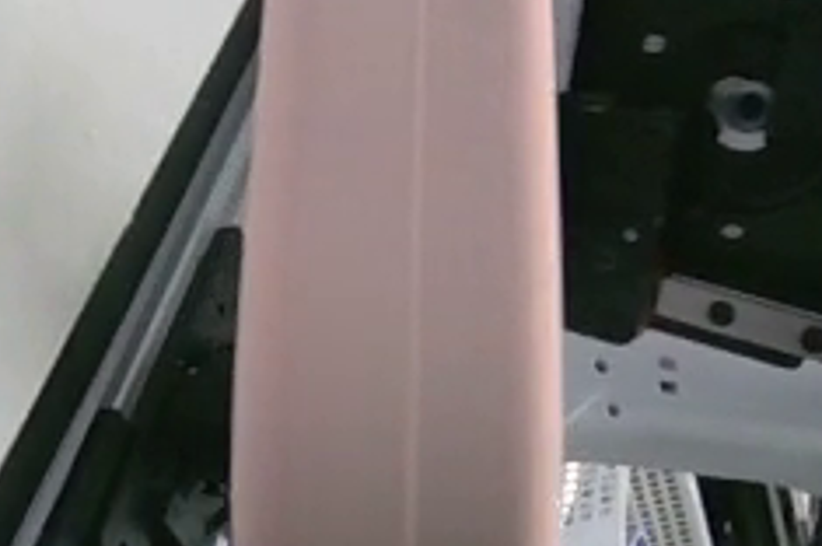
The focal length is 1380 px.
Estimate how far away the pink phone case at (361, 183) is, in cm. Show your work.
Actual size ~ 1.4 cm
Opposite edges: (250, 183), (554, 183)
Apparent size = 554 - 250 = 304 px
Depth = focal length * actual size / apparent size = 1380 * 1.4 / 304 = 6.4 cm
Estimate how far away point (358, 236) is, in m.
0.063
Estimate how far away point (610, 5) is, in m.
0.275
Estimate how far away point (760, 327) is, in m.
0.287
